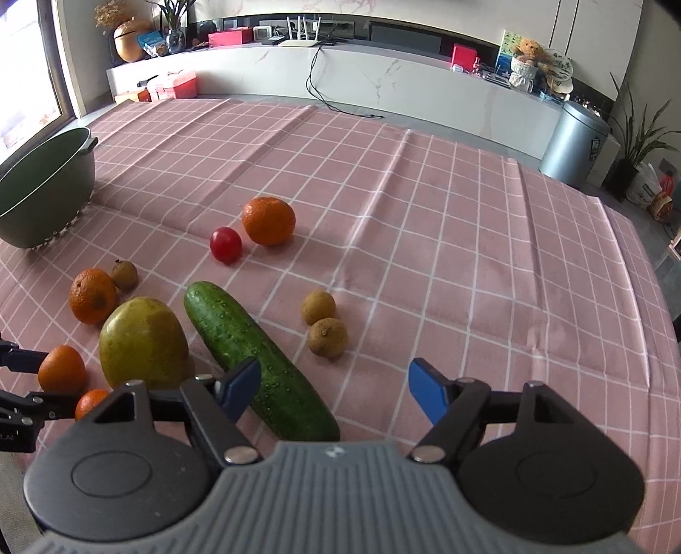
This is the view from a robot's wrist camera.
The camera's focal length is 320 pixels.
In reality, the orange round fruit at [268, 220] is 4.5 cm wide.
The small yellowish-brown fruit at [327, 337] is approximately 2.7 cm in width.
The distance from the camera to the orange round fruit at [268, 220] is 25.2 cm.
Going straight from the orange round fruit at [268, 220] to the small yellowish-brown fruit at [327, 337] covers 11.1 cm.
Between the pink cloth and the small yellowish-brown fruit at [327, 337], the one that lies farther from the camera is the pink cloth.
